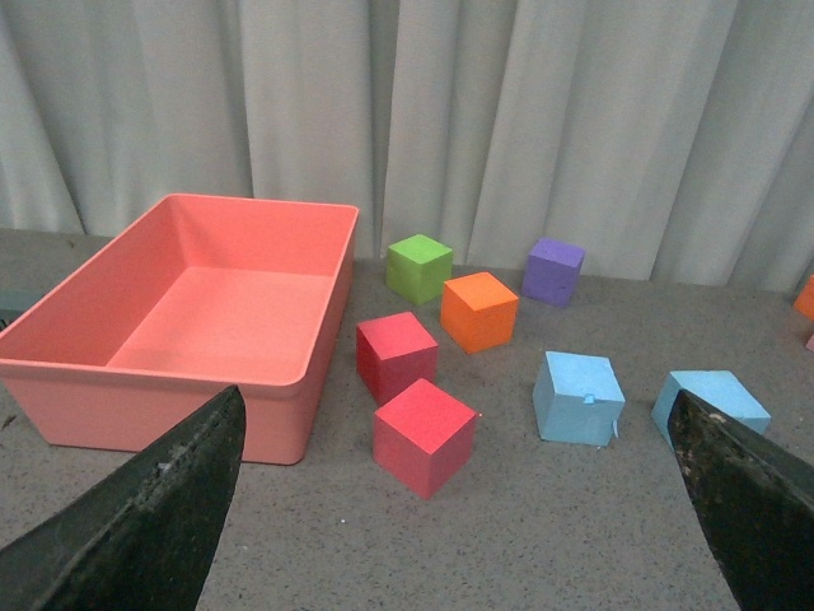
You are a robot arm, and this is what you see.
Prompt: Figure out whether the blue block at (578, 393) lies left or right of the hand. Reply in plain English.
Response: Should be right.

Prompt: how far is the blue block at (578, 393) in front of gripper along the direction its pointing
Reply in plain English.
Response: The blue block at (578, 393) is 260 mm ahead.

